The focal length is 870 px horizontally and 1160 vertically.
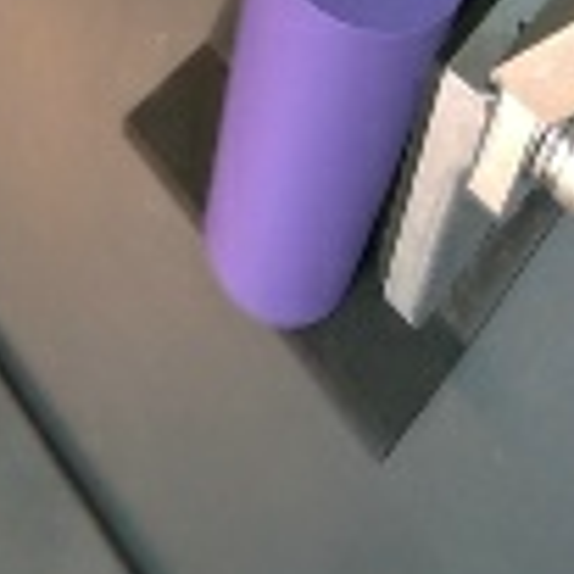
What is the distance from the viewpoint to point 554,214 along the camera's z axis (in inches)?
10.52

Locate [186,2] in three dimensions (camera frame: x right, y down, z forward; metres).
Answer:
(-0.037, -0.079, 0.316)

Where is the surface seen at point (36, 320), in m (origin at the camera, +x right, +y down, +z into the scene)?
(-0.108, 0.011, 0.367)

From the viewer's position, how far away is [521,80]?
0.109m

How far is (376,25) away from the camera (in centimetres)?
18.8

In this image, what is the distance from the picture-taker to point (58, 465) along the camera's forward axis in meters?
0.365

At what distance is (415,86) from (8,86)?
213mm

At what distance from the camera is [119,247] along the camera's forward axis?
34.3 cm

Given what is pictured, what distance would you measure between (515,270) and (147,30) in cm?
14.8

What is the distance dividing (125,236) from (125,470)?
7.3 centimetres

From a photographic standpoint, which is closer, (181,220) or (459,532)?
(459,532)

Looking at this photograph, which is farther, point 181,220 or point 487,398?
point 181,220

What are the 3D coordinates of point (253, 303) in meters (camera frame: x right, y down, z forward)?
(-0.011, 0.003, 0.263)

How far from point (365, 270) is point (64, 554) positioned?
0.514ft

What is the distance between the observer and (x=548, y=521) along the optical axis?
28.7 centimetres

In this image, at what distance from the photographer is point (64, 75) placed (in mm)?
343

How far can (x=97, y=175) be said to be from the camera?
1.125ft

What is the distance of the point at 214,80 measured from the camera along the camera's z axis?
0.989 feet

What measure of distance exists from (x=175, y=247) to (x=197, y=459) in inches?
2.46

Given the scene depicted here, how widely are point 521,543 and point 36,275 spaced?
20.5 cm
